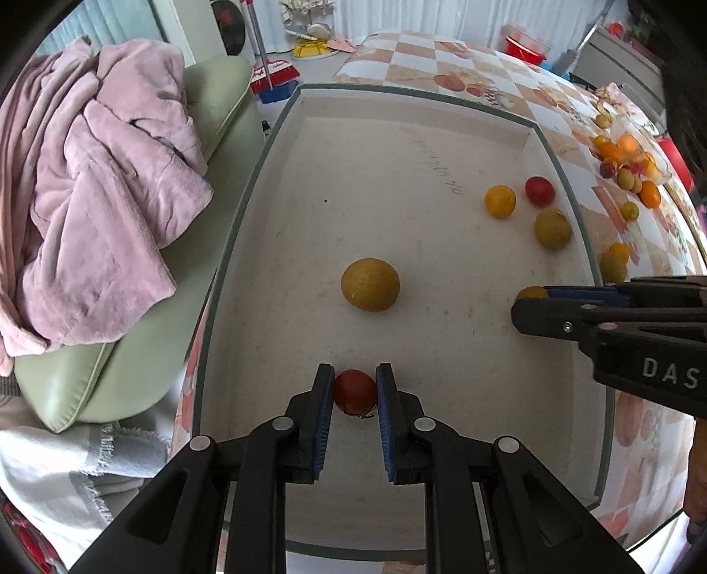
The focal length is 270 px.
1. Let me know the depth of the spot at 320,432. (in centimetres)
Roughly 8.1 cm
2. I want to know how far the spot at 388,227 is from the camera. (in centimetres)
Roughly 15.6 cm
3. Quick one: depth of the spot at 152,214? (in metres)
Roughly 0.314 m
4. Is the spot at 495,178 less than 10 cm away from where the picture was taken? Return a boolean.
False
